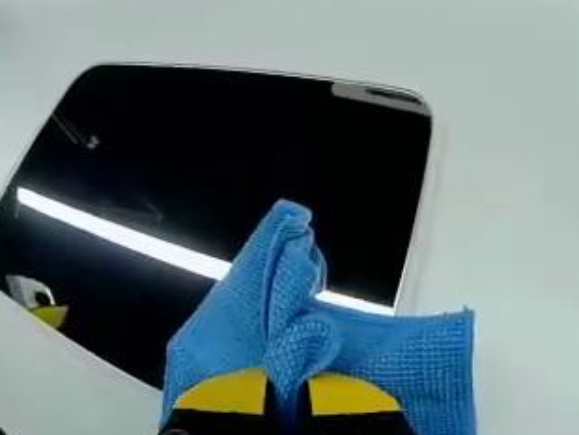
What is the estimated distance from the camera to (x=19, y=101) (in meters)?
0.25

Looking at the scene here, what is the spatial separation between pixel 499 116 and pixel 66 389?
238 millimetres

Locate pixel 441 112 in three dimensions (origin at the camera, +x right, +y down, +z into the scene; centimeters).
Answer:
(7.3, -4.8, 17.2)

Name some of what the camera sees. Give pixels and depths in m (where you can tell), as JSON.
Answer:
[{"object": "counter", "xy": [544, 58], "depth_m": 0.178}, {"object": "cleaning cloth", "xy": [322, 338], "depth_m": 0.101}, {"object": "mirror", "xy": [208, 198]}]

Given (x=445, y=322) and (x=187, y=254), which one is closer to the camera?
(x=445, y=322)

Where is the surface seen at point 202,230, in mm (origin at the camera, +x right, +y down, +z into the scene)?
(-36, 6, 163)

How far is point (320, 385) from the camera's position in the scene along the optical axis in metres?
0.09

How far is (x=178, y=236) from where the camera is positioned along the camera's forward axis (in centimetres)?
16.4

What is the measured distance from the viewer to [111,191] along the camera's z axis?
0.18 m

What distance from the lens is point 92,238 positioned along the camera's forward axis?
17.1 centimetres

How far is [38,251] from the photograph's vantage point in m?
0.17

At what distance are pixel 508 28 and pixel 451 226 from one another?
0.14 meters

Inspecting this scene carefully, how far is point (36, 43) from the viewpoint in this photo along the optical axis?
11.32 inches

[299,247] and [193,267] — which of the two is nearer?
[299,247]

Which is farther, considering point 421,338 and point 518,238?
point 518,238

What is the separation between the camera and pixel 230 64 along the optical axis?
212mm

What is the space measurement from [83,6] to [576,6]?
0.42m

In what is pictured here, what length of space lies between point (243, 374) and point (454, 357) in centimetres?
5.7
